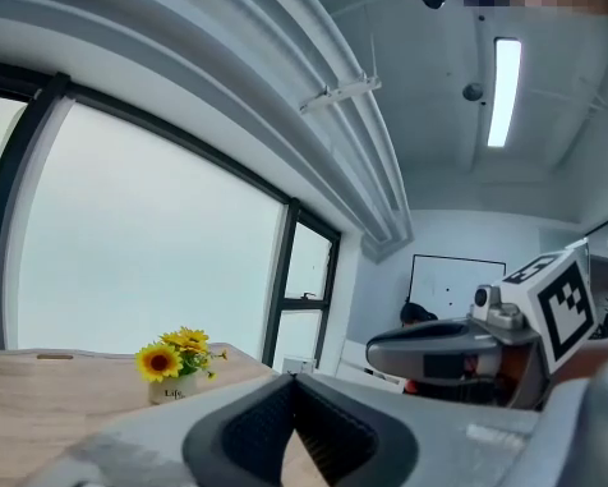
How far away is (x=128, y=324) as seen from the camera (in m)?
0.649

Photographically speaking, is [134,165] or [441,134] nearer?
[134,165]

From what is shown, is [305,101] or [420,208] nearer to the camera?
[305,101]

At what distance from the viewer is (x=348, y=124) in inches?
41.08

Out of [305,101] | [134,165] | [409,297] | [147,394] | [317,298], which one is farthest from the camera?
[409,297]

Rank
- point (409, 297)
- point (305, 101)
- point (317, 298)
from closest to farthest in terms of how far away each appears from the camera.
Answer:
point (305, 101), point (317, 298), point (409, 297)

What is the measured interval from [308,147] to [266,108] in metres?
0.385

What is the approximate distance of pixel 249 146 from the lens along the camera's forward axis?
99.3 centimetres

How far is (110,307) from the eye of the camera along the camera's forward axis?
1.955 feet

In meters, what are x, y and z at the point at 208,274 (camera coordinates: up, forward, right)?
(-0.170, 1.028, -0.553)

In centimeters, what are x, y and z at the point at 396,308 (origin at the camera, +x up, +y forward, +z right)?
(-83.8, 237.5, 125.4)

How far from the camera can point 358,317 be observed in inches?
82.79

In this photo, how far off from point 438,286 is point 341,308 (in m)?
1.214

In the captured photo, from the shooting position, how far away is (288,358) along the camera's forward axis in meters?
0.458

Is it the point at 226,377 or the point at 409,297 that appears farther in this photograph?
the point at 409,297

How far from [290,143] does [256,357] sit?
1.519m

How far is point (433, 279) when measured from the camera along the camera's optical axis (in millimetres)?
2076

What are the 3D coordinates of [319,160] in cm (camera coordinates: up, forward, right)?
(59.8, 136.5, 11.9)

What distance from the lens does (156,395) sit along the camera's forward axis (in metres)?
0.277

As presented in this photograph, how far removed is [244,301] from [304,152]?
3.554ft

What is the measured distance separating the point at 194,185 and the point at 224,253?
43.2 centimetres

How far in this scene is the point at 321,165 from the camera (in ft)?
4.619

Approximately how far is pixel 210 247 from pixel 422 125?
8.689 ft
